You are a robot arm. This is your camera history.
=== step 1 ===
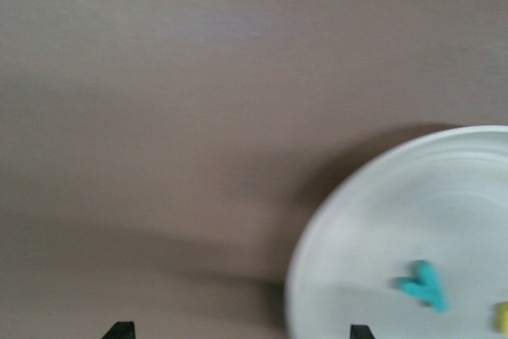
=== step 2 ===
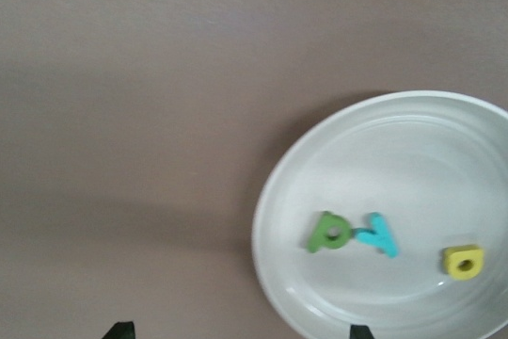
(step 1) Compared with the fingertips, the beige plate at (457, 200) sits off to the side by 12cm to the right.
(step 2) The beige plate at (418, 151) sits 16cm from the gripper's fingertips.
